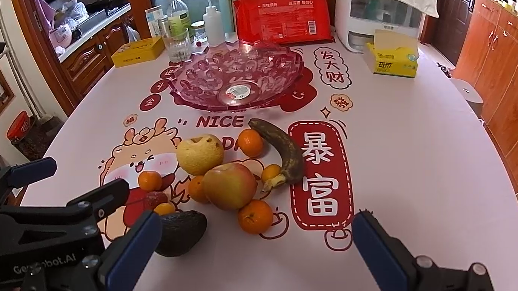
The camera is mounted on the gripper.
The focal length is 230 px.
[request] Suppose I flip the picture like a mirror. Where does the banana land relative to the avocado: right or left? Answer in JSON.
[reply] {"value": "left"}
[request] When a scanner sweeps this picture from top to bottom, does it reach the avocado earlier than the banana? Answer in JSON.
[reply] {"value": "no"}
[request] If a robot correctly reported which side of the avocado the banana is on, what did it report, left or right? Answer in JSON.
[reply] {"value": "right"}
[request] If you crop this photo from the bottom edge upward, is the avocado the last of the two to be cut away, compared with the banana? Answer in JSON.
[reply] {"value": "no"}
